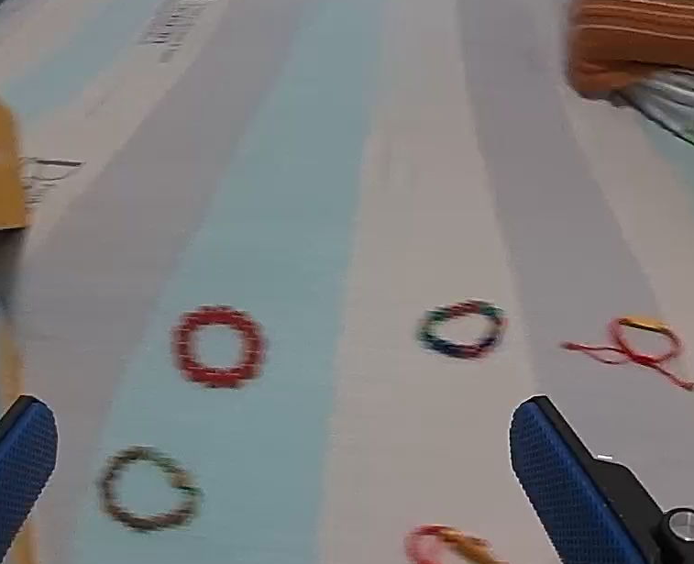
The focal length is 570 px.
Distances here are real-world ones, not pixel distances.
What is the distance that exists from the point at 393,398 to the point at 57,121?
60.3 cm

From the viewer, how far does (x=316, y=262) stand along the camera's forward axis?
49.7 centimetres

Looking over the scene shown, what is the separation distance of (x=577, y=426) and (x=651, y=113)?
0.653 meters

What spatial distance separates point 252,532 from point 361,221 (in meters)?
0.323

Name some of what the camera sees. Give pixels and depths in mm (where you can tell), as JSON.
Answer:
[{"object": "striped bed", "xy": [339, 220], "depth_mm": 545}, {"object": "red bead bracelet", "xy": [220, 346]}, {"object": "yellow band", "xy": [637, 350]}, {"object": "multicoloured bead bracelet", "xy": [460, 330]}]

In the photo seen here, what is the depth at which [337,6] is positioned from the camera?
995 millimetres

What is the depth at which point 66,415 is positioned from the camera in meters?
0.352

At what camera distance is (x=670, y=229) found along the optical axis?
0.575 m

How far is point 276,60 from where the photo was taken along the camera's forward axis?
32.92 inches

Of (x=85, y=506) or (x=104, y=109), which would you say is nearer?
(x=85, y=506)

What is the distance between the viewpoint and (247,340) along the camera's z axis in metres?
0.420

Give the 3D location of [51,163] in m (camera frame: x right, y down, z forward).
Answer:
(-0.354, -0.141, 0.604)

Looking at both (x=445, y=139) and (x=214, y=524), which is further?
(x=445, y=139)

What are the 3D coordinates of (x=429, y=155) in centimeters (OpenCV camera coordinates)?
(10.0, -14.9, 65.6)

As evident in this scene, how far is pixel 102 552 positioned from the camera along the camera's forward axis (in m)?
0.285

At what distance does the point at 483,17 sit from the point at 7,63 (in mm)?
892

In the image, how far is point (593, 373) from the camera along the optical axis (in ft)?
1.348

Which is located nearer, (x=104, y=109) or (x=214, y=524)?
(x=214, y=524)
